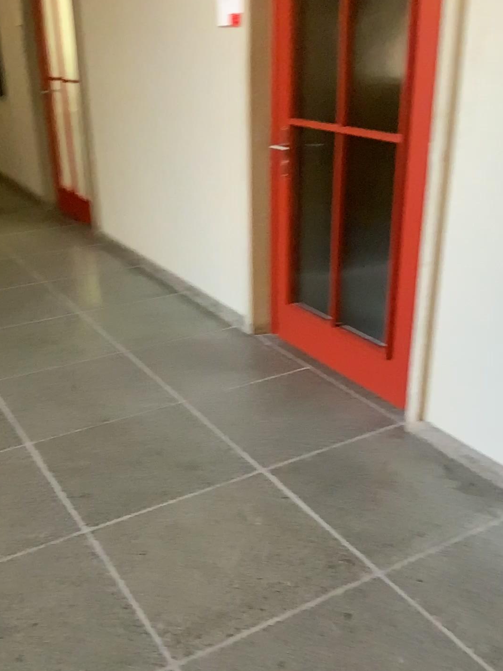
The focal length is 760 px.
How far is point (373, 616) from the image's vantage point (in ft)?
6.85

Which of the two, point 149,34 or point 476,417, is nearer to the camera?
point 476,417

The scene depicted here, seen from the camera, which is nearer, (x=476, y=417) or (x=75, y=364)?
(x=476, y=417)

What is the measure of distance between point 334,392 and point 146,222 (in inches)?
84.6

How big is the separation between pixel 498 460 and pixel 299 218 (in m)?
1.50

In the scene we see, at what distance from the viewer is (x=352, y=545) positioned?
2.38m

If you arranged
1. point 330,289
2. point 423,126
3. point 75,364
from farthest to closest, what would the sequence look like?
1. point 75,364
2. point 330,289
3. point 423,126

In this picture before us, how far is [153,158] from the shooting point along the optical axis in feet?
15.4

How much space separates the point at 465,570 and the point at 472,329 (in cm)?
86

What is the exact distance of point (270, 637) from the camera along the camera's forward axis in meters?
2.02

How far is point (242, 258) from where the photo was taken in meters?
3.99

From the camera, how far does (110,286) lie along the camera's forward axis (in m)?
4.87

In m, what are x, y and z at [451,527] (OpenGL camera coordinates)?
(0.66, -0.63, -2.46)

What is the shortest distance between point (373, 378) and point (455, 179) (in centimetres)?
101

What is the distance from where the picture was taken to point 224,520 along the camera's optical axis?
251 cm

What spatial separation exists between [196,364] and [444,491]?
1.48m

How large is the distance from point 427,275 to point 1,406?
1891mm

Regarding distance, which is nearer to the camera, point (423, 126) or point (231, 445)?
point (423, 126)

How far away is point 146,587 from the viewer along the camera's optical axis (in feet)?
7.22

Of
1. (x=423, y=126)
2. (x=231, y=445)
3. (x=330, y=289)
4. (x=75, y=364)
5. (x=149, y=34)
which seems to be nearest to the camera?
(x=423, y=126)

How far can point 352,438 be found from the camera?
9.86 ft

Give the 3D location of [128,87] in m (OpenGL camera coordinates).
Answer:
(-0.77, 1.55, -4.82)

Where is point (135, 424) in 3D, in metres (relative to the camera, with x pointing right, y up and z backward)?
(-0.48, -0.37, -3.14)
